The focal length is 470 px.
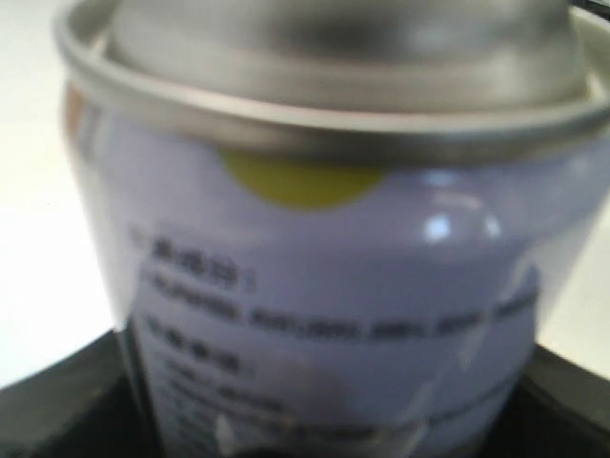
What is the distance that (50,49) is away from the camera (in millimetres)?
343

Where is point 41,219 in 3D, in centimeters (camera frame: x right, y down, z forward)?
(-11.8, 0.5, 21.3)

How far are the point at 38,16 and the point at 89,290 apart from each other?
305 mm

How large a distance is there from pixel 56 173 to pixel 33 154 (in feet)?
0.08

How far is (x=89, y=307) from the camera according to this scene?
18.0cm

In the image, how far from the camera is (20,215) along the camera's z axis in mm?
215

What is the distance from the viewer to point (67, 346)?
16.6 cm

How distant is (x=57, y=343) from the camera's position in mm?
167

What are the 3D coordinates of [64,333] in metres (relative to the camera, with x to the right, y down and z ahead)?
(-0.086, 0.045, 0.170)

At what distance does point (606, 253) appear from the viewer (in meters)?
0.21

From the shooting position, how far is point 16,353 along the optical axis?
16.3 centimetres

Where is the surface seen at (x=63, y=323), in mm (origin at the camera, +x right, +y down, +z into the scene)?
(-88, 42, 173)

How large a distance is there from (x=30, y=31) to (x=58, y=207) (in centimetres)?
22.1

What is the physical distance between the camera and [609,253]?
21.1 cm

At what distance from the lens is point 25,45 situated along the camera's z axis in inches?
13.72
